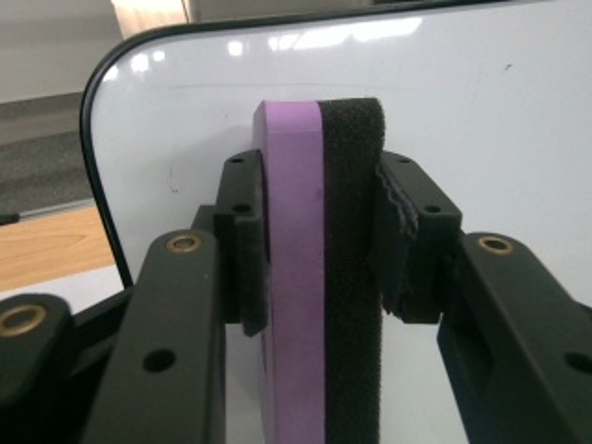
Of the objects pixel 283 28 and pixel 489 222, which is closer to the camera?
pixel 283 28

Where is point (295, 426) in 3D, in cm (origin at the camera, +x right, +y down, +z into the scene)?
(0.0, 5.8, 11.4)

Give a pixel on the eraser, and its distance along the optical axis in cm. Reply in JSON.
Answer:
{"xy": [319, 269], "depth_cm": 10.5}

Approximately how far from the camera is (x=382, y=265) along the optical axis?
0.099 m

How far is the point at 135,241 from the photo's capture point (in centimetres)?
13.4

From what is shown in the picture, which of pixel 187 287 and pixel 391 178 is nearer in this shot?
pixel 187 287

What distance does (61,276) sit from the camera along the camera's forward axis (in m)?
0.366

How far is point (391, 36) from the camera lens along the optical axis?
147mm

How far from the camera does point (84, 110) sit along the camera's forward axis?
0.122 meters

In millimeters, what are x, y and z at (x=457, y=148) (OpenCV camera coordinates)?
(67, -30, 167)

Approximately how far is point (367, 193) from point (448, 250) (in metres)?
0.027

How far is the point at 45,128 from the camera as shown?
1391 millimetres

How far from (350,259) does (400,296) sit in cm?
2.0

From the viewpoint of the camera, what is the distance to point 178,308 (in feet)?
0.202

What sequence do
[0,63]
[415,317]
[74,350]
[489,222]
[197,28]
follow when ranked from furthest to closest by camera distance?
[0,63], [489,222], [197,28], [415,317], [74,350]

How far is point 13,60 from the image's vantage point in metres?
1.317

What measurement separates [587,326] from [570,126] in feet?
0.522

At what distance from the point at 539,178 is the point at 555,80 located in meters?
0.043
